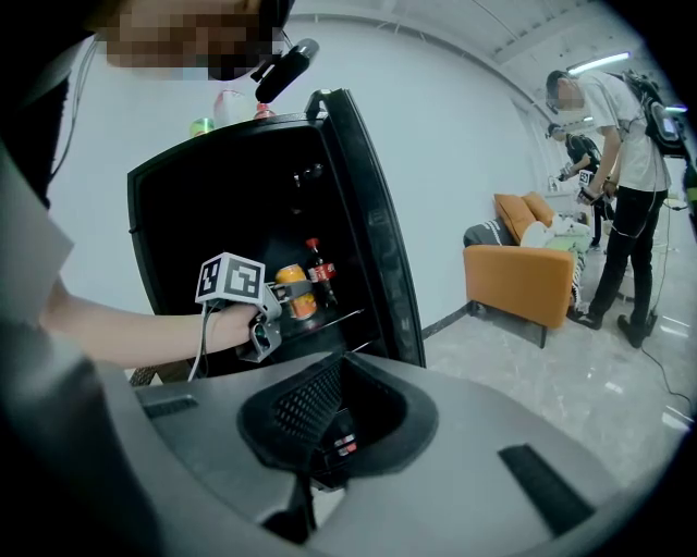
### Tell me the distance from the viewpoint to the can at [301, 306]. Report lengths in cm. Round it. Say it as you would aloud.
Thirty-two centimetres.

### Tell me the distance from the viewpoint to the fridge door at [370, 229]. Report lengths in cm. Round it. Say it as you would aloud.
Twenty-two centimetres.

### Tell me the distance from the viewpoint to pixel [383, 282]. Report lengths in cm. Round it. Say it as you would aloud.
Twenty-four centimetres.

